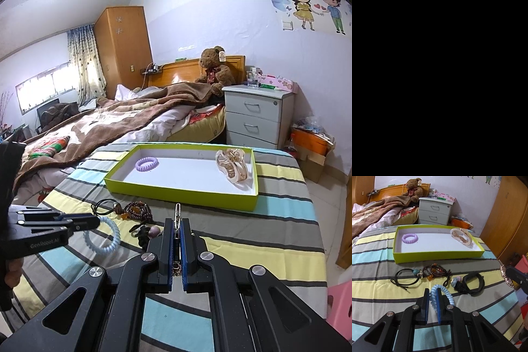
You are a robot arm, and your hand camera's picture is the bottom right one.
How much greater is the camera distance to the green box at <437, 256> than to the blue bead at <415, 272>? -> Approximately 1.4 in.
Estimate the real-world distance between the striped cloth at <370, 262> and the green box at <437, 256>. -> Approximately 7.2 in.
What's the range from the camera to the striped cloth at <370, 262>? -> Approximately 6.4 in.
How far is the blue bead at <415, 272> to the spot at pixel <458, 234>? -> Approximately 9.5 in.
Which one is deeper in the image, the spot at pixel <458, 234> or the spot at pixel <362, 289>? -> The spot at pixel <458, 234>.
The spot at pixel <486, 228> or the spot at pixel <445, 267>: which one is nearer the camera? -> The spot at pixel <445, 267>.
